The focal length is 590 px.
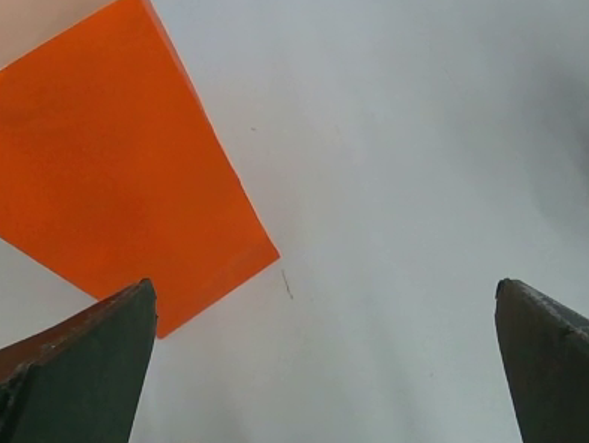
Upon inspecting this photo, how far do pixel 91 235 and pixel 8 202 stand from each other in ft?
0.18

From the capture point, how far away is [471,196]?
43.9 cm

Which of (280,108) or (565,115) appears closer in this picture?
(565,115)

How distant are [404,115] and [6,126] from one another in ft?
1.07

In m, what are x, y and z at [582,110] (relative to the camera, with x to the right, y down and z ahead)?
(0.231, -0.089, 0.453)

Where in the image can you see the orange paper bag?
(87, 160)

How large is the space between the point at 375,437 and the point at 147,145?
0.786 feet

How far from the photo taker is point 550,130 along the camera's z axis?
45.0 cm

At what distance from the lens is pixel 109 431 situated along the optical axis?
0.12 meters

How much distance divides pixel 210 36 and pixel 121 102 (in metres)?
0.33

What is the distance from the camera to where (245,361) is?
1.372 feet

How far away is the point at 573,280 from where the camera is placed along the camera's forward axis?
0.40 meters

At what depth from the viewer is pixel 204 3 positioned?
572 mm

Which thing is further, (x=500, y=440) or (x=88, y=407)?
(x=500, y=440)

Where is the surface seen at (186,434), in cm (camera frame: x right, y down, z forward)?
(-7.4, 14.6, 40.4)

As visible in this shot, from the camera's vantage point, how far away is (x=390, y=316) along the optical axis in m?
0.41

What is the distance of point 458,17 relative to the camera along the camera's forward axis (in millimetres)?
512
